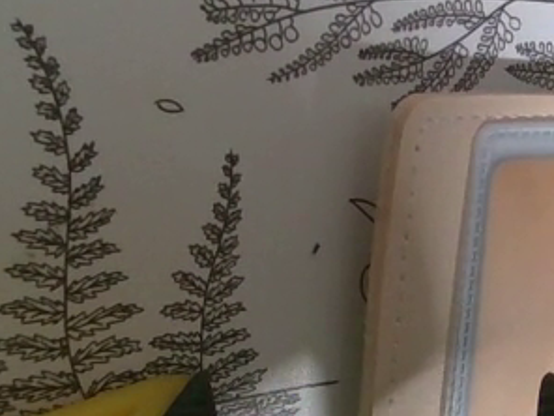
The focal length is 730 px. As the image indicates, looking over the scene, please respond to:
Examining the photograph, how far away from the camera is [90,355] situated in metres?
0.092

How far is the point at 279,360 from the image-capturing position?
0.337ft

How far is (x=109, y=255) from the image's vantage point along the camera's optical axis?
90mm

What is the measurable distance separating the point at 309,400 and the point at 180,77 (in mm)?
49

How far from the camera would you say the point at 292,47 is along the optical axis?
0.303ft

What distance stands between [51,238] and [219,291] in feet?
0.072

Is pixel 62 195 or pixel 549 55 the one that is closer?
pixel 62 195

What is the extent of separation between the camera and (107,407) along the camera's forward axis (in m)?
0.085

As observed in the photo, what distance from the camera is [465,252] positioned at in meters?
0.100

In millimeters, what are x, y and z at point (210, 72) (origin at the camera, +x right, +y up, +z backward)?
(-8, 17, -89)

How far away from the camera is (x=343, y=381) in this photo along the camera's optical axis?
0.354 ft

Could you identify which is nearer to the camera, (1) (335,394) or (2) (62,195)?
(2) (62,195)

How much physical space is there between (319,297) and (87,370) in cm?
3.1

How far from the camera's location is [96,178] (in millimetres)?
87

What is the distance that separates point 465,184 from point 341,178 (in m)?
0.017

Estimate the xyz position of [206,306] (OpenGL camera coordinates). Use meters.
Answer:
(-0.009, -0.012, -0.096)

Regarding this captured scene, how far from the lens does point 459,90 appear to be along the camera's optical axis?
0.104 m

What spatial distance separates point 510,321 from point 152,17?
6.5cm

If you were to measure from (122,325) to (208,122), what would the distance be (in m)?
0.027

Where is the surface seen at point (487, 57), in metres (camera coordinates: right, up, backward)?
(0.032, 0.023, -0.105)
